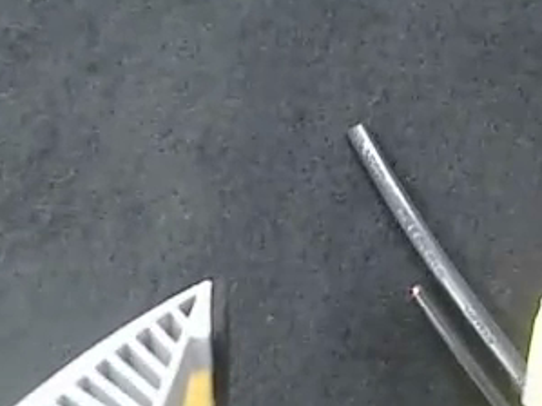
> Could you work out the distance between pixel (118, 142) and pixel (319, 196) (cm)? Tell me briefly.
I get 5 centimeters.
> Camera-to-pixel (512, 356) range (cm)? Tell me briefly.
About 17 centimeters.
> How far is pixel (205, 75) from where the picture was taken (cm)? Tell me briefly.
About 18 centimeters from the camera.
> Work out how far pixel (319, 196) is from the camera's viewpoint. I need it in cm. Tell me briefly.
It's about 18 centimeters away.
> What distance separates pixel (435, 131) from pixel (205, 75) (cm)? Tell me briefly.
Just about 5 centimeters.
